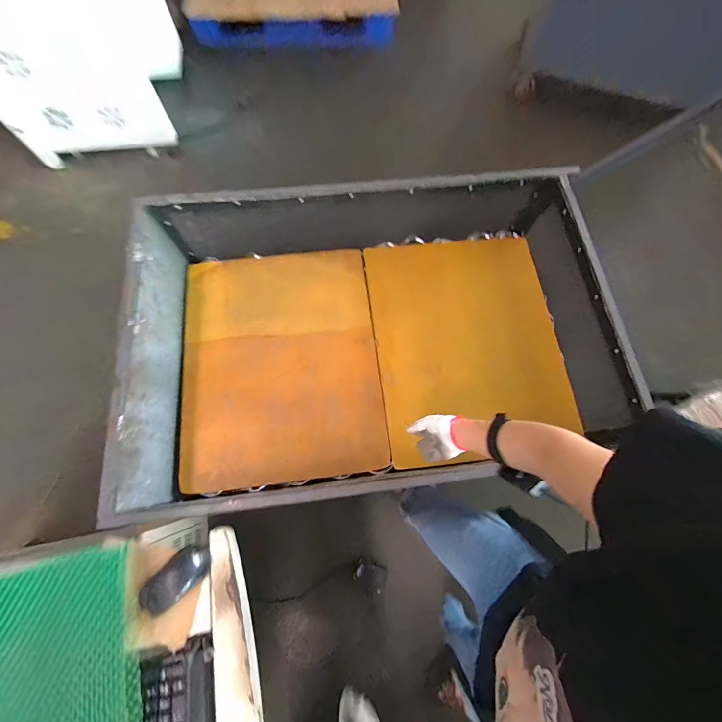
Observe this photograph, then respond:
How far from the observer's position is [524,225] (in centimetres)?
101.0

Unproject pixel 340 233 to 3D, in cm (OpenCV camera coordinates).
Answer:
(-6.0, -36.9, 96.0)

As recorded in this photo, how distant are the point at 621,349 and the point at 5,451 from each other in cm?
197.0

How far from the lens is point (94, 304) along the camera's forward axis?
1542 mm

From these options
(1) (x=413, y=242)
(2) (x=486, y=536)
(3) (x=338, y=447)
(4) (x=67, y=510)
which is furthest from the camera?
(4) (x=67, y=510)

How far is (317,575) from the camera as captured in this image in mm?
1120

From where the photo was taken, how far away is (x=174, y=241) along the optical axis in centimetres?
92.4

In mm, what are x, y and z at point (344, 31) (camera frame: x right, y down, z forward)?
(-96, -1863, 1880)

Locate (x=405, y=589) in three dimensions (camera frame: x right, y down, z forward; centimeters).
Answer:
(15.1, 77.7, 113.0)

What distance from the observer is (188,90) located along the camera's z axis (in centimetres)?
186.0

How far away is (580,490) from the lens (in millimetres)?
352

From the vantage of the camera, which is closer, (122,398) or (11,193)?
(122,398)

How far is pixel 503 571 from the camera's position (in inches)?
20.27

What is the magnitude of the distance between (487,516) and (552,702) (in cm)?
42.8

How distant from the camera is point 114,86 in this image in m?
1.409

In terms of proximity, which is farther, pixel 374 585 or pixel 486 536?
pixel 374 585

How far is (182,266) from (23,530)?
1.159 metres

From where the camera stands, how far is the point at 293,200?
865 millimetres

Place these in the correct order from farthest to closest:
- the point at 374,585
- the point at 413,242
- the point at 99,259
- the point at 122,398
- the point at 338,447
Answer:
the point at 99,259 > the point at 374,585 > the point at 413,242 > the point at 338,447 > the point at 122,398

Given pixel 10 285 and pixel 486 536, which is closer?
pixel 486 536

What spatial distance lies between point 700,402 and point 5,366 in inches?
98.13

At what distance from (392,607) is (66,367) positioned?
1.611 m

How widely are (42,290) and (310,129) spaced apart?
178.6cm
